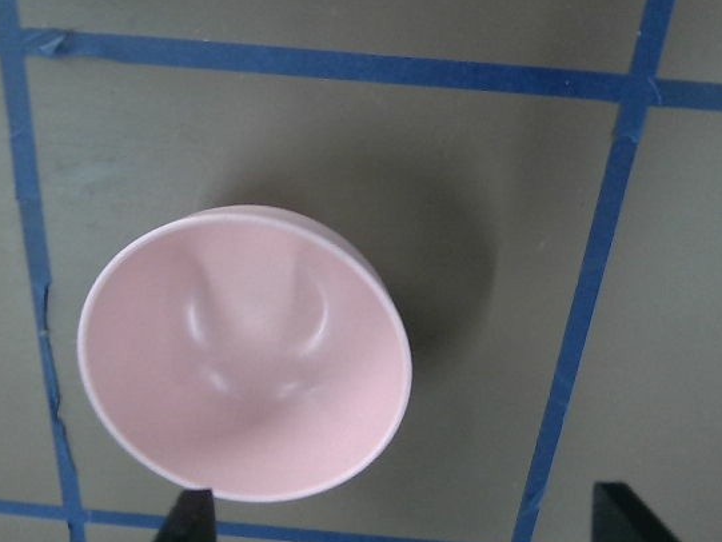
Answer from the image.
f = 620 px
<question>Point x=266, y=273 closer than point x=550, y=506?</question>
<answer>Yes</answer>
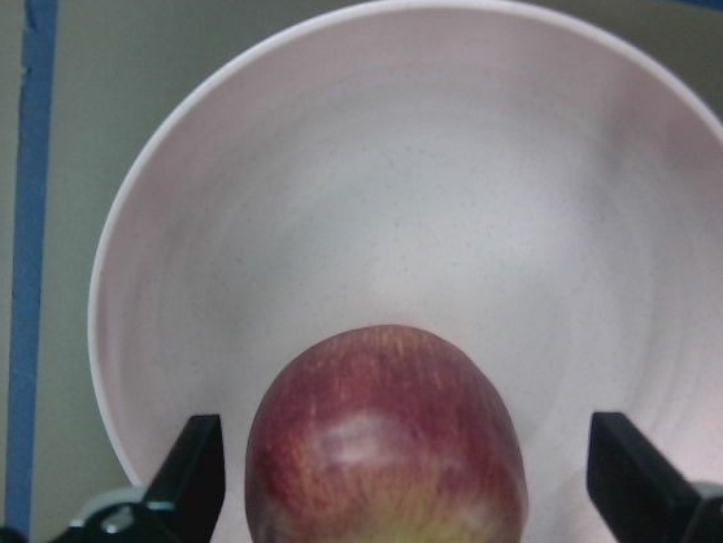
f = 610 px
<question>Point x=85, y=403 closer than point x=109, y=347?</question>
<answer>No</answer>
